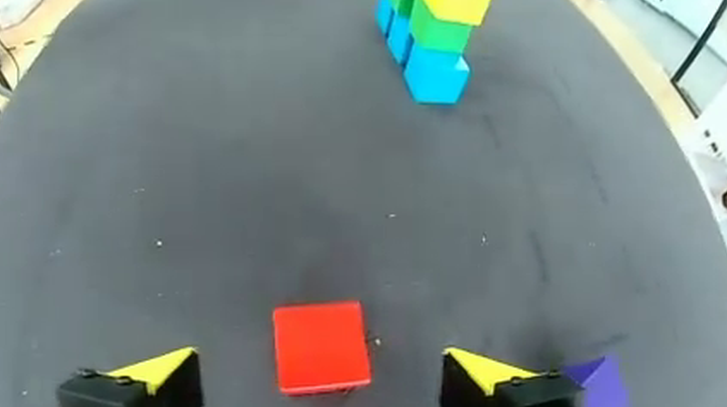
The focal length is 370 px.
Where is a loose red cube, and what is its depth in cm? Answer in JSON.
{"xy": [322, 347], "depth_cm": 11.6}
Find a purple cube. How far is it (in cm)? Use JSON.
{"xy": [598, 385], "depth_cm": 11.3}
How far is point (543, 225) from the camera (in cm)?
18.5
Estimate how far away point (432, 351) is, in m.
0.15
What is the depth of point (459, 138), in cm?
20.9
